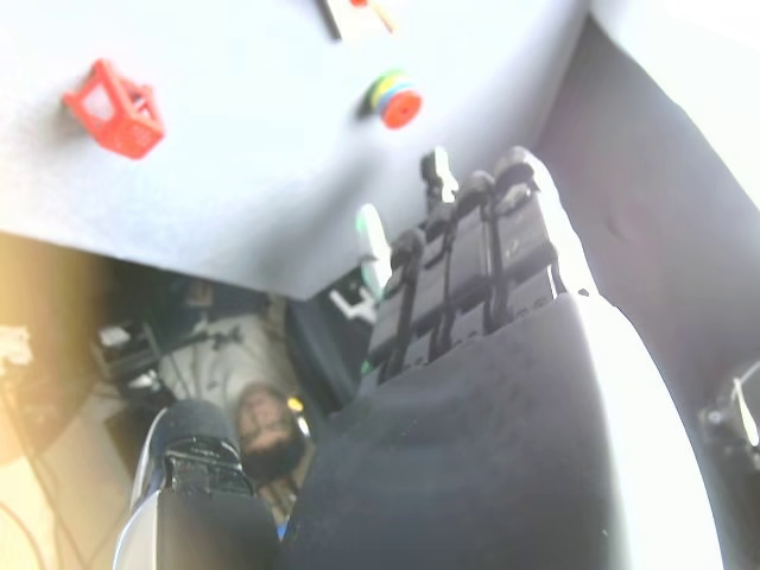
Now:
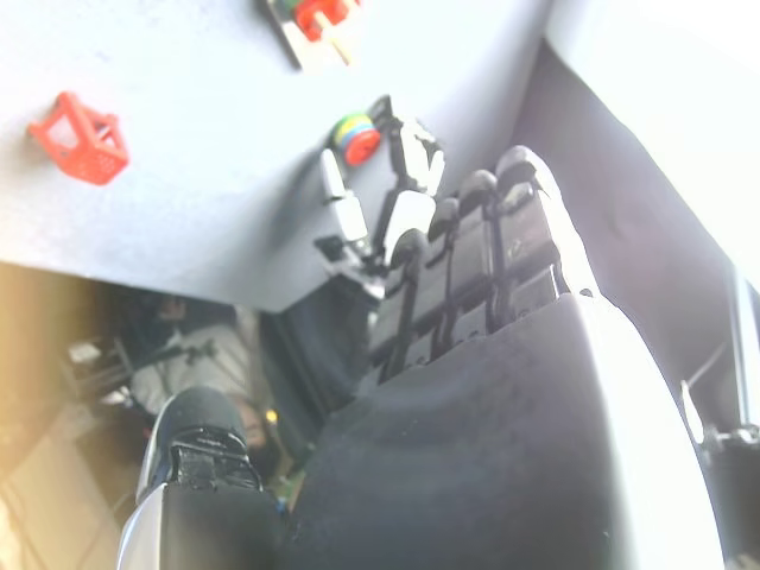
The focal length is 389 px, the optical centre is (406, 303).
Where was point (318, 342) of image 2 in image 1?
[344, 330]
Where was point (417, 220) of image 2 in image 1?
hidden
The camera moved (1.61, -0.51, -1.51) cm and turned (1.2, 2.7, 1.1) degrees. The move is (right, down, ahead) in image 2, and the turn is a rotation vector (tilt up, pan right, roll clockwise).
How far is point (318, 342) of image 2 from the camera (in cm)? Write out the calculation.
Same point in image 1: (344, 330)
Lens distortion: small
Without the rotation = (344, 330) rotated by (-1.2, -2.7, -1.1) degrees = (326, 340)
Shift in x = 326 - 318 = 8 px, too small to triangulate
Depth: about 71.4 cm
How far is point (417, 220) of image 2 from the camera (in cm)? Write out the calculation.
Same point in image 1: hidden, so can't triangulate
Depth: about 37.3 cm
